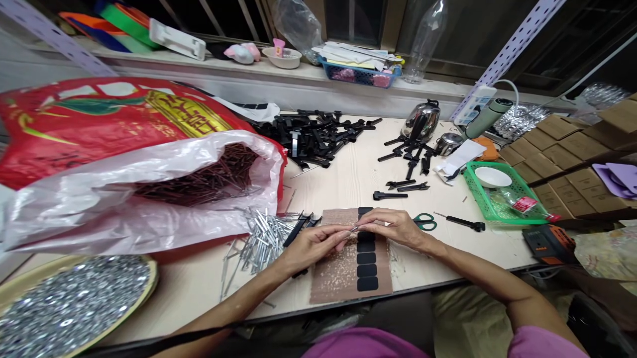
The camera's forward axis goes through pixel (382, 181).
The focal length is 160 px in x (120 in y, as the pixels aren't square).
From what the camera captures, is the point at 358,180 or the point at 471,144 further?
the point at 471,144

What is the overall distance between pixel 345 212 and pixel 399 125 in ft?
1.862

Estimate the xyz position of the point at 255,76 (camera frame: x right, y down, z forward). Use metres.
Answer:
(-0.428, -0.469, 0.542)

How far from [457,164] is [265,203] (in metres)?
0.606

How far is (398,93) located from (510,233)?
2.581 ft

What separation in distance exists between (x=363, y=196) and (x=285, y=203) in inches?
7.78

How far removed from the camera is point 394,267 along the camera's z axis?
350mm

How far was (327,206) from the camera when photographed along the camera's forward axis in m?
0.420

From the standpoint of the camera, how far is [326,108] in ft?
2.232

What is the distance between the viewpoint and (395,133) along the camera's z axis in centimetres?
68.2

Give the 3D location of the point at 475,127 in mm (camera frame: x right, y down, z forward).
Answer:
(357, -269, 614)

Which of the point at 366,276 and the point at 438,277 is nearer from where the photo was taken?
the point at 366,276

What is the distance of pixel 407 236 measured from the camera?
0.862ft

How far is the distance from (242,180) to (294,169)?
0.414 ft

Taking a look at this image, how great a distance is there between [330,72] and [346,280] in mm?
770

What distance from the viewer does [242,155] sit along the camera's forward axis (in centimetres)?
42.7

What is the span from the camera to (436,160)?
0.631 meters

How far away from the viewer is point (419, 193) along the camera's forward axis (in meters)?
0.492

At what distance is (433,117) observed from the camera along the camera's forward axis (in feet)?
1.900

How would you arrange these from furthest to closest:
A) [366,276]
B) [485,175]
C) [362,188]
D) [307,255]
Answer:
[485,175]
[362,188]
[366,276]
[307,255]

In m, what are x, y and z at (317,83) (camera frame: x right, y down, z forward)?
(-0.239, -0.479, 0.591)

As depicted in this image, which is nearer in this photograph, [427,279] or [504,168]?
[427,279]

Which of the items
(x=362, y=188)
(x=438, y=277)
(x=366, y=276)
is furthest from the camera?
(x=362, y=188)
